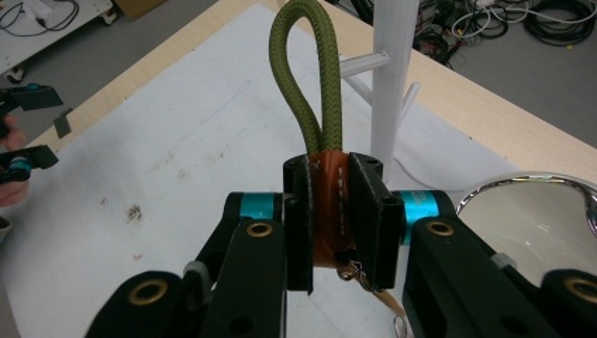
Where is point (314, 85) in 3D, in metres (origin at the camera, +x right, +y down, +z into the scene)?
(0.022, -0.110, 0.404)

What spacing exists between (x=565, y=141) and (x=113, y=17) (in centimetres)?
199.9

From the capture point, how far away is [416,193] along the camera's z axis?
0.086 meters

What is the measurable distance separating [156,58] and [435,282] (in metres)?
0.570

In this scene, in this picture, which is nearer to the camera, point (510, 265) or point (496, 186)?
point (510, 265)

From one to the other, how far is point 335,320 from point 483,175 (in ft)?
0.679

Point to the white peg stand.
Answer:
(390,85)

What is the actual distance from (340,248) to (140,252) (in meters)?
0.322

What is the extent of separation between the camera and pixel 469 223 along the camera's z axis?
0.767ft

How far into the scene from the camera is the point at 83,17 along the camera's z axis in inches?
62.75

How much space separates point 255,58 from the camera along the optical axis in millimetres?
446

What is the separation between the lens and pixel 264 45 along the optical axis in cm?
45.4

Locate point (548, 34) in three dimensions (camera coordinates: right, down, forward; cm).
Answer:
(91.4, -49.0, 111.1)

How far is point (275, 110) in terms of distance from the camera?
1.307ft

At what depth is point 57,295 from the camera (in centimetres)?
34.7

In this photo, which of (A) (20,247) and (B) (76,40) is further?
(B) (76,40)

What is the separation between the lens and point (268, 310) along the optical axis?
0.158 ft
